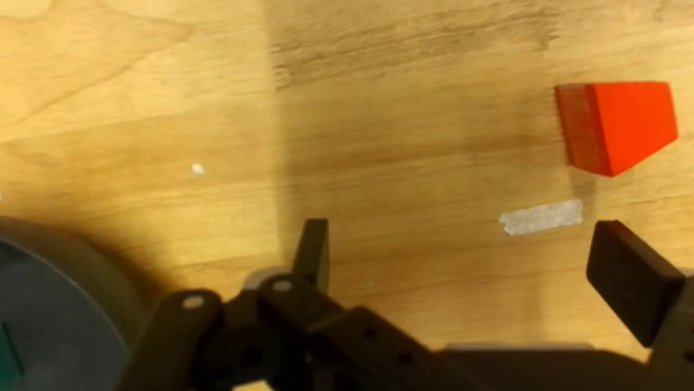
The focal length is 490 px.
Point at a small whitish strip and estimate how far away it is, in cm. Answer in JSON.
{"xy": [553, 215], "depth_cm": 24.5}
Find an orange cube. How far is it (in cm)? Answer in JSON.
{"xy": [618, 114], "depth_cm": 19.5}
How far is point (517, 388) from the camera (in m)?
0.09
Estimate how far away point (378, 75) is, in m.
0.23
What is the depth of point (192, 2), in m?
0.23
